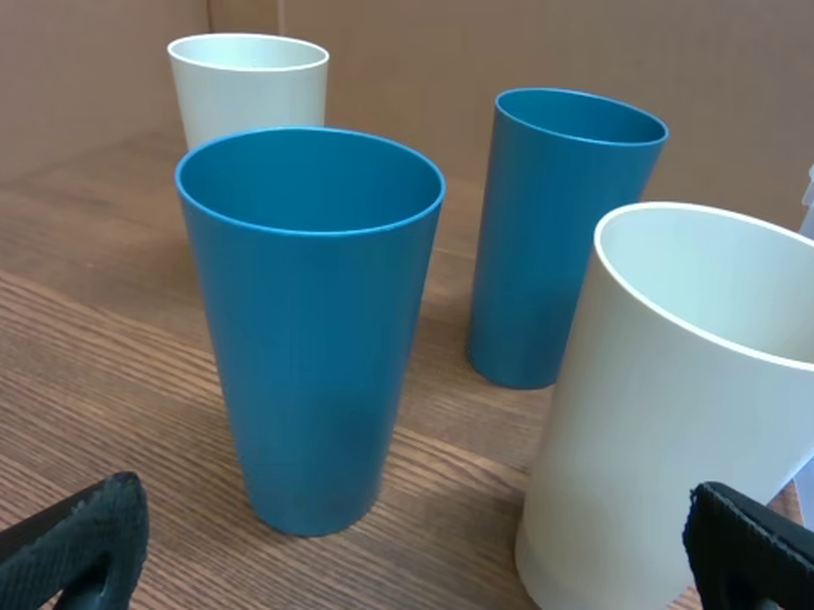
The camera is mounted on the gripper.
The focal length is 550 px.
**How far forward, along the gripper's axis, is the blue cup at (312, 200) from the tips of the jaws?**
16.1 centimeters more.

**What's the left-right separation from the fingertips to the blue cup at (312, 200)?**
About 4.7 centimeters left, I think.

